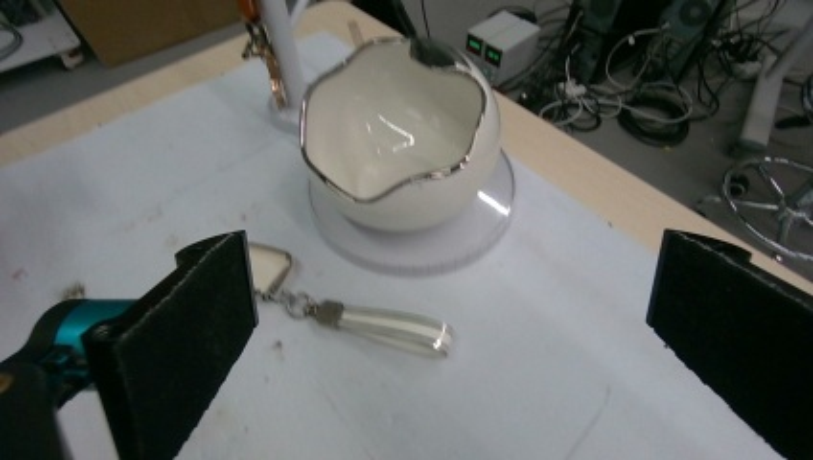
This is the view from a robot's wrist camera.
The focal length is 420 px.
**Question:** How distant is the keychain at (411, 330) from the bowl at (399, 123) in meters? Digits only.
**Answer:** 0.162

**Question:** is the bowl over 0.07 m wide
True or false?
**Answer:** true

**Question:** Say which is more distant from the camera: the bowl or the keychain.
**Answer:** bowl

